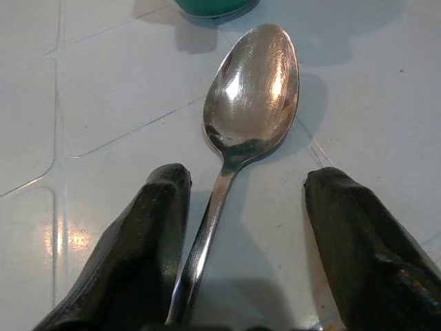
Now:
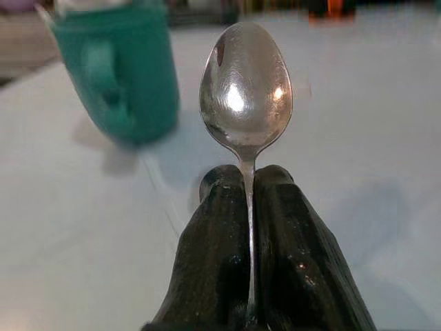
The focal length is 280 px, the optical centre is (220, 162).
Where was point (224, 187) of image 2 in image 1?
on the gripper
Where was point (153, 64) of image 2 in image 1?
out of view
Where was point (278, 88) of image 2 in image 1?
moved
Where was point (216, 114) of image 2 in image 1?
moved
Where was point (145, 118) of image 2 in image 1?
out of view
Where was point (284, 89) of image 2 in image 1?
moved
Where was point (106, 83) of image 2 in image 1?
out of view
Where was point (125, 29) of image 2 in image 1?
out of view
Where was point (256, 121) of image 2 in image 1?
moved
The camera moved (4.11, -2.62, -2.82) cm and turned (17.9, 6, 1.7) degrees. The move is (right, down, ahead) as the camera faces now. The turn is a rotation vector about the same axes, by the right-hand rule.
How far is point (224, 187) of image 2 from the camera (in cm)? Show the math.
Match in image 1: it moves with the camera, so can't triangulate
Depth ≈ 7.7 cm
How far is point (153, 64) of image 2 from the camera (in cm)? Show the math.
Match in image 1: out of view, so can't triangulate
Depth ≈ 18.1 cm
